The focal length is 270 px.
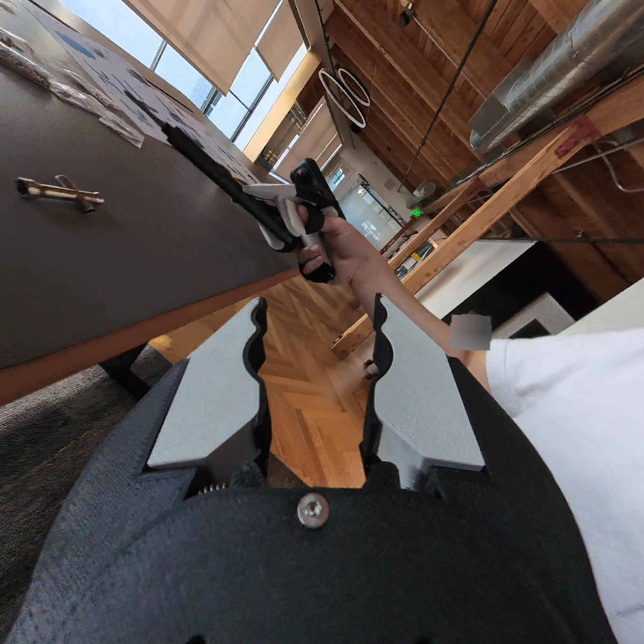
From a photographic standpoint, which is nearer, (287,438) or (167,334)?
(167,334)

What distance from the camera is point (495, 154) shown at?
399.8 cm

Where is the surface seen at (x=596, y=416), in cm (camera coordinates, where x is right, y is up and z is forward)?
(25.4, -8.7, 25.0)

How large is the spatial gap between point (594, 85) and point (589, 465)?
330.7 cm

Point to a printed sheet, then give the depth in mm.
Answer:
(115, 80), 437 mm

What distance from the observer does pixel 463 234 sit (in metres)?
2.517

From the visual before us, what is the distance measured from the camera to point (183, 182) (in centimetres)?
34.6

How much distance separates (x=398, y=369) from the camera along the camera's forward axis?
0.286ft

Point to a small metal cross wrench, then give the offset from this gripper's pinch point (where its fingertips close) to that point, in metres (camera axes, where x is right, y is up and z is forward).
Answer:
(59, 193), offset (-0.163, 0.065, 0.015)

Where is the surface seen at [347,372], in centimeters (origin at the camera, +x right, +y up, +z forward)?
(28.7, -56.4, 301.9)

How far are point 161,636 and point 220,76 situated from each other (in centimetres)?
604.4

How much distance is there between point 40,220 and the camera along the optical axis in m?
0.153

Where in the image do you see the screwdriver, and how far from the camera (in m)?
[216, 167], 0.268 m

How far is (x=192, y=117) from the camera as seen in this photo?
0.709 meters

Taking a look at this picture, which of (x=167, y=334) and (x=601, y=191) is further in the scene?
(x=601, y=191)

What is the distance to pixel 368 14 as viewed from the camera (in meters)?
4.011

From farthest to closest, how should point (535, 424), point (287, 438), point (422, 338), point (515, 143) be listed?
point (515, 143) → point (287, 438) → point (535, 424) → point (422, 338)

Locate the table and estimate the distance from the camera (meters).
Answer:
[122,251], 0.182 meters

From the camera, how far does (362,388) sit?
2985 millimetres

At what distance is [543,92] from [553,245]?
311.9 cm

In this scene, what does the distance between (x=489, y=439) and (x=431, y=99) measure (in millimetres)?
5615
